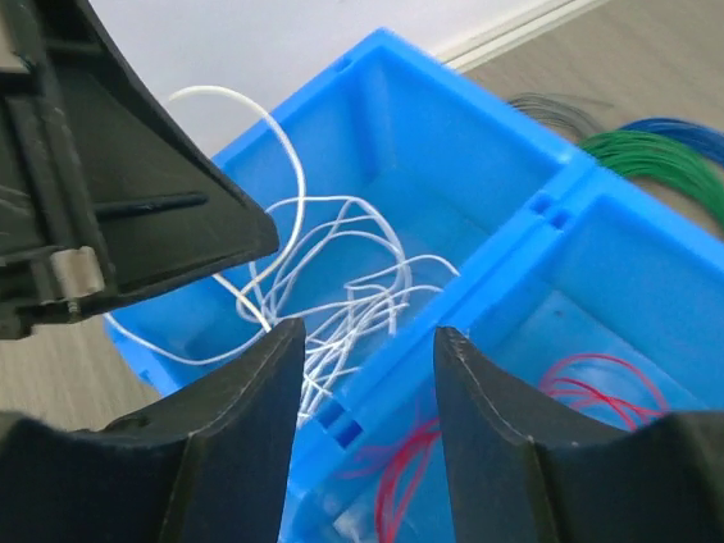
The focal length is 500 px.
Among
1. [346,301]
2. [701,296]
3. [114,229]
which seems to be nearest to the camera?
[114,229]

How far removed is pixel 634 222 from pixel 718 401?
0.428 ft

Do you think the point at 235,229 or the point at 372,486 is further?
the point at 372,486

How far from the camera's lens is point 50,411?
0.336 m

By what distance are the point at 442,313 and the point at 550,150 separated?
9.8 centimetres

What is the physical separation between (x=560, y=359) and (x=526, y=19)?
0.308 meters

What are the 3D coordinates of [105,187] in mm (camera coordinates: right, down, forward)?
(-65, -21, 128)

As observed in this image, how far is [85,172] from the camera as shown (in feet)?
0.407

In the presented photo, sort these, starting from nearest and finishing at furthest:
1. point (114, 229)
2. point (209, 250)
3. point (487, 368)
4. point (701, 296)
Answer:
point (487, 368), point (114, 229), point (209, 250), point (701, 296)

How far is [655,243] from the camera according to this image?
22.4cm

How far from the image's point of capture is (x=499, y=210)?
0.312m

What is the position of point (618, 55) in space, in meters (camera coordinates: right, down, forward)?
(0.205, -0.173, 0.394)

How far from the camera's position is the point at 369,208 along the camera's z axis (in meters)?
0.348

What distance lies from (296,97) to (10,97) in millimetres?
192

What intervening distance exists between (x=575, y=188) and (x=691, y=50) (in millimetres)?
267

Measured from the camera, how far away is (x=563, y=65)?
0.397 metres

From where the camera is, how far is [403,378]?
0.201 m

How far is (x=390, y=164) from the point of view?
371 mm

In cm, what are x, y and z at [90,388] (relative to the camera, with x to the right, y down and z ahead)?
(-18.2, 7.9, 33.9)

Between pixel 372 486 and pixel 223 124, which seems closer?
pixel 372 486

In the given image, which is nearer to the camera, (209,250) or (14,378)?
(209,250)

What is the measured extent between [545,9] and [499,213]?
0.248m

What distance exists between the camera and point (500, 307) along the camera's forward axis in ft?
0.730
